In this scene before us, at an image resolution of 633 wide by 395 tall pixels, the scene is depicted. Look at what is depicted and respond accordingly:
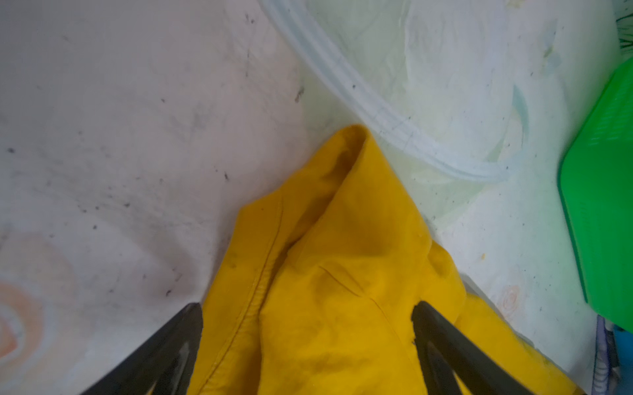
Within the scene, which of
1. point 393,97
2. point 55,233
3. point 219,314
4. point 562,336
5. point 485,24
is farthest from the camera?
point 562,336

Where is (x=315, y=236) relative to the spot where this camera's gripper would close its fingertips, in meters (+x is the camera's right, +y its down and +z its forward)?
(0.004, -0.031, 0.009)

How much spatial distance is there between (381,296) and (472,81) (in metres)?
0.160

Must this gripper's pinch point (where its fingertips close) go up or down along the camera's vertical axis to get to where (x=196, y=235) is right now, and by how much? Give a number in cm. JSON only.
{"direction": "up", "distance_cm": 3.1}

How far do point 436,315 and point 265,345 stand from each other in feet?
0.261

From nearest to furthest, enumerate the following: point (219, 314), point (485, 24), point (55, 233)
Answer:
point (55, 233) < point (219, 314) < point (485, 24)

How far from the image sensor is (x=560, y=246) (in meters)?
0.275

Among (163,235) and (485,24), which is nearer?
(163,235)

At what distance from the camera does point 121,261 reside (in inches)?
3.61

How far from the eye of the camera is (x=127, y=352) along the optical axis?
9.7cm

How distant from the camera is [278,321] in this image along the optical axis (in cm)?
11.6

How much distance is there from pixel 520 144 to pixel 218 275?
10.65 inches

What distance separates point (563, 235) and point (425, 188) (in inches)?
10.39

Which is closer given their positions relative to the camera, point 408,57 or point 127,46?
point 127,46

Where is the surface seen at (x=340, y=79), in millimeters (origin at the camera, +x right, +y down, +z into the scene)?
(17, -56, 121)

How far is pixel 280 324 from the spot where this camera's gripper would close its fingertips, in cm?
3.1

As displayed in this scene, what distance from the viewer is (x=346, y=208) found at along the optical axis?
0.106m

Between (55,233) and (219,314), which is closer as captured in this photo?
(55,233)

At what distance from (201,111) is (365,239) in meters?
0.093

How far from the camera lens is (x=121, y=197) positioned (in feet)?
0.291

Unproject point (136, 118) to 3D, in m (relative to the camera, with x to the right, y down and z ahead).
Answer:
(-0.067, -0.026, 0.087)

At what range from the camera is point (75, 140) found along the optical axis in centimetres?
8.1

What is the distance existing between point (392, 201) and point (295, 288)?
0.215 feet

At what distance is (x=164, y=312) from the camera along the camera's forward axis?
0.101 metres

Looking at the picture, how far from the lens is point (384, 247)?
113mm

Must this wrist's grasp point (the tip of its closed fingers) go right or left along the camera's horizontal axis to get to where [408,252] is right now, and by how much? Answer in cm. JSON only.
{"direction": "right", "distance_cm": 5.5}

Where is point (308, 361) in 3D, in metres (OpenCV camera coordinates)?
(0.000, 0.092, 0.128)
